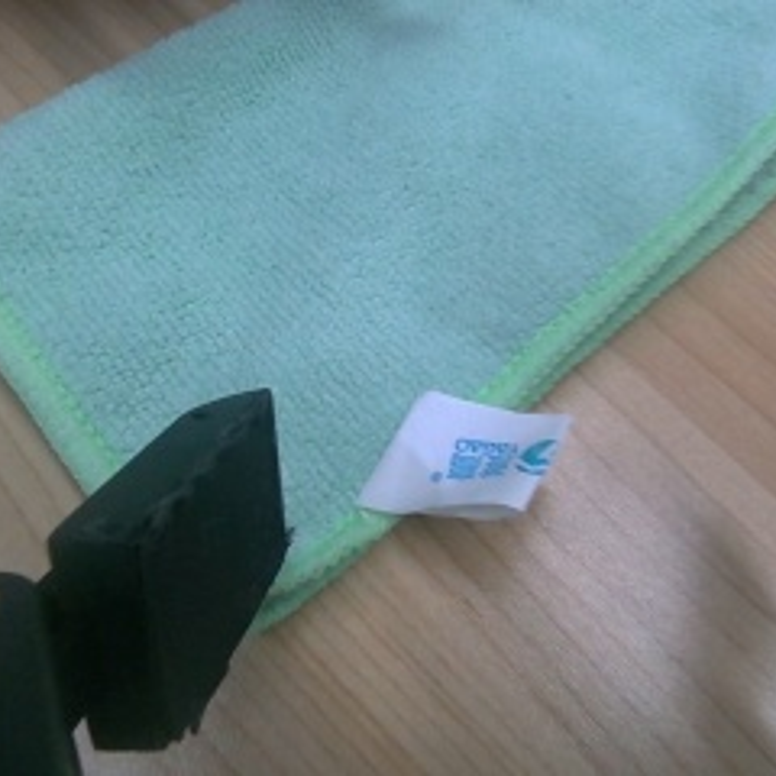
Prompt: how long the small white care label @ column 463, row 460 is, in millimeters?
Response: ~25 mm

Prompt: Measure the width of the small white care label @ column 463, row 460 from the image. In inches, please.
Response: ~0.7 in

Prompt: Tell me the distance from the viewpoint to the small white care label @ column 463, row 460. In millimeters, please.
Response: ~113 mm

